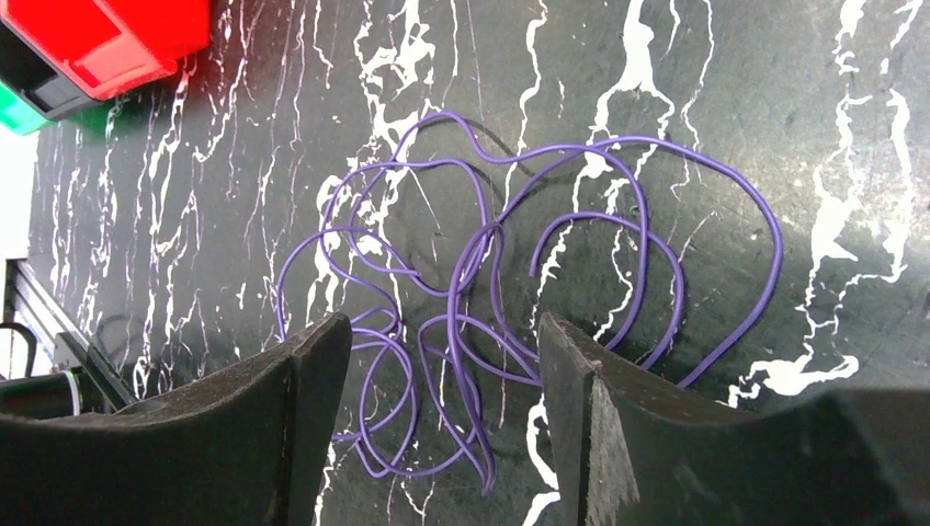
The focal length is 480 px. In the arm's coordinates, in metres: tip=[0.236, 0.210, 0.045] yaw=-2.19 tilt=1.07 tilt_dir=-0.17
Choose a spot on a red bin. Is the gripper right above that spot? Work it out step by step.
Red bin: at (114, 43)
Going straight down, the gripper lands at: (497, 318)
Offset right in the image: about -0.241 m
Offset up in the image: about 0.161 m
Image right, in the arm's axes = (cos(yaw), sin(yaw)) = (cos(-2.19), sin(-2.19)) = (-0.580, -0.814)
Image up, in the arm's axes = (-sin(yaw), cos(yaw)) = (0.814, -0.580)
Move = offset right * image right + offset up * image up = -0.241 * (-0.580, -0.814) + 0.161 * (0.814, -0.580) = (0.271, 0.103) m
Target = tip + move = (0.236, 0.210) + (0.271, 0.103) = (0.507, 0.313) m
Distance to move = sqrt(0.271^2 + 0.103^2) = 0.290 m
Lined up (within 0.02 m)? 0.290 >= 0.02, so no
